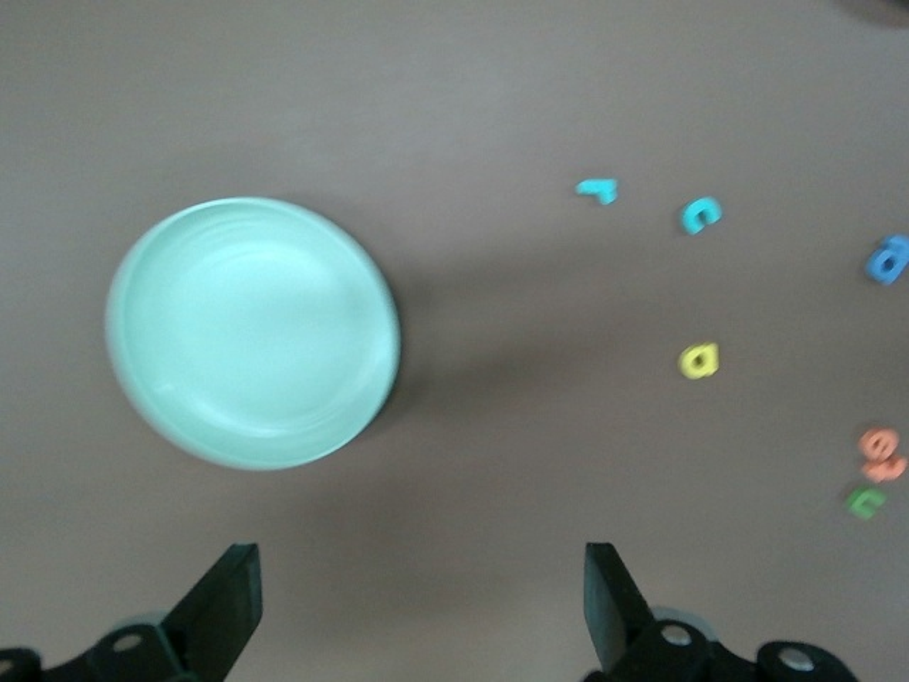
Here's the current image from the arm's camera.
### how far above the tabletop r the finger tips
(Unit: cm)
26.4 centimetres

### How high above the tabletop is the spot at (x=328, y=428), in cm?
1.6 centimetres

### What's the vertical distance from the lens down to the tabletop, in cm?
40.7 centimetres

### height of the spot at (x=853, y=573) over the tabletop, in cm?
0.0 centimetres

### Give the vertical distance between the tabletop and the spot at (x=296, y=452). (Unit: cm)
2.1 centimetres

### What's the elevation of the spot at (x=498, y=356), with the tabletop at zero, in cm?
0.0 centimetres

